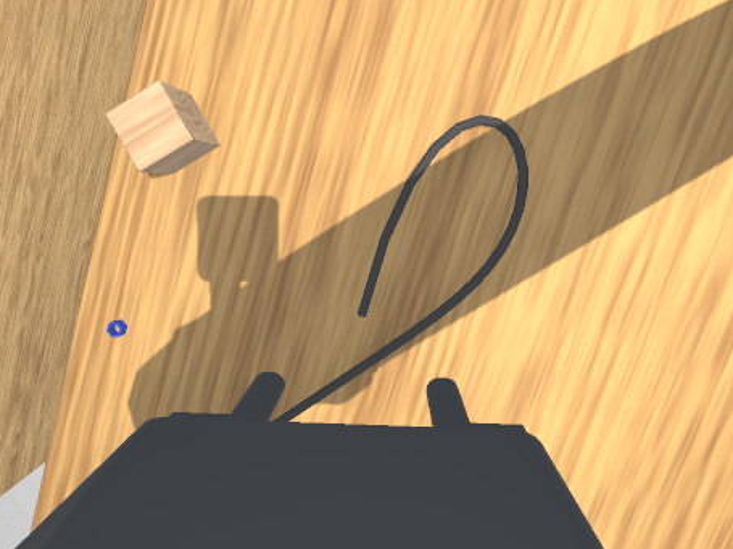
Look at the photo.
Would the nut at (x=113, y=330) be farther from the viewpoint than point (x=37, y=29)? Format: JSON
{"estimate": false}
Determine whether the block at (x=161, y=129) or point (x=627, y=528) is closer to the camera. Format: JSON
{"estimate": "block at (x=161, y=129)"}
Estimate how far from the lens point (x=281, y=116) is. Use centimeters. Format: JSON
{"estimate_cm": 23.9}
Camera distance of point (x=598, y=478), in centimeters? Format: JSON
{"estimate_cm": 27.0}
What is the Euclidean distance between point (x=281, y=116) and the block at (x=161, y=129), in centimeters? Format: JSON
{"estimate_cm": 6.5}
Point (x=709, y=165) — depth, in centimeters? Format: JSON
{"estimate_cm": 22.4}
